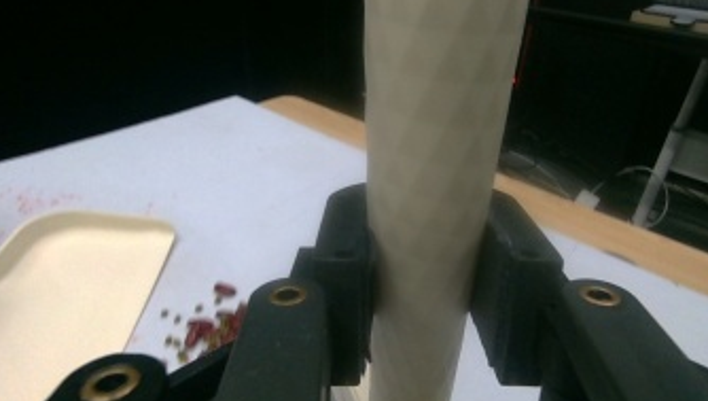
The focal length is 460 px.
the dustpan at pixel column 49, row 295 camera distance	331 millimeters.
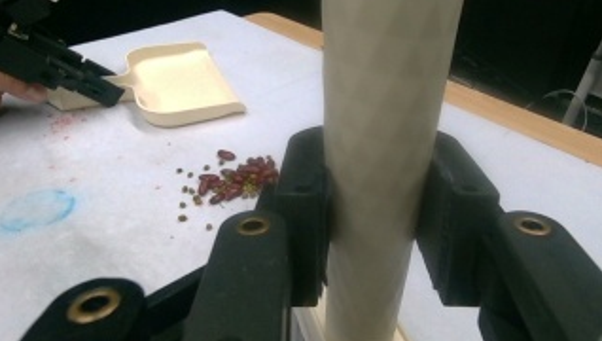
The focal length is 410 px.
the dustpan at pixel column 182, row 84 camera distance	493 millimeters.
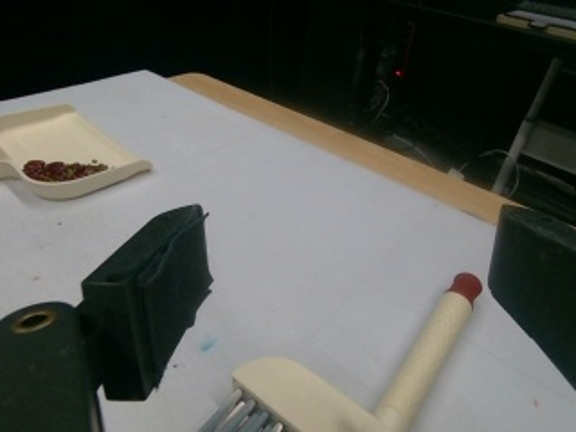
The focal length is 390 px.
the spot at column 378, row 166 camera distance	485 millimeters.
